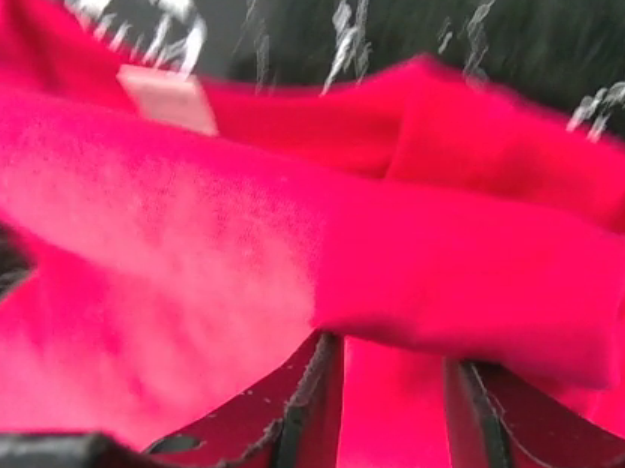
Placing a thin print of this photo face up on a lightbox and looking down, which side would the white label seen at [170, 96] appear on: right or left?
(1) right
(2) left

(2)

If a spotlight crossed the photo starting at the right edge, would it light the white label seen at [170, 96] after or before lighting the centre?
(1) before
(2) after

(2)

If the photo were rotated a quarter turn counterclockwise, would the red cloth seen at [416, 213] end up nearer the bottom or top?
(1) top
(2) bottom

(1)

